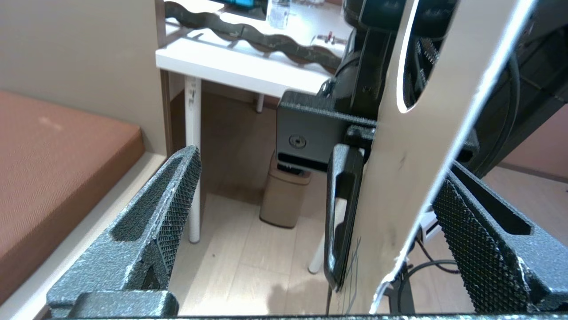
How far away from the viewer does the surface at column 320, row 54 sit, in inches? Round it.
=> 26 in
Is the surface at column 562, row 210 at less than 100 in from the camera? Answer yes or no.
=> yes
Depth estimate for the surface at column 218, row 102, please. I need it in inches. Round it.
=> 72 in
how far is the surface at column 286, row 39 from the surface at column 320, row 54 in real life
I need it in inches. Round it.
=> 3 in
distance from camera to the surface at column 478, row 200, in inches? Round it.
=> 4 in
Would you say the surface at column 286, row 39 or the surface at column 489, row 266 is farther from the camera?
=> the surface at column 286, row 39
Find the distance between the surface at column 204, row 132 and the camera. I need it in inches. Round it.
=> 62 in
Determine the distance from the surface at column 218, row 102 to the surface at column 489, row 266. I need it in inches. Round it.
=> 74 in
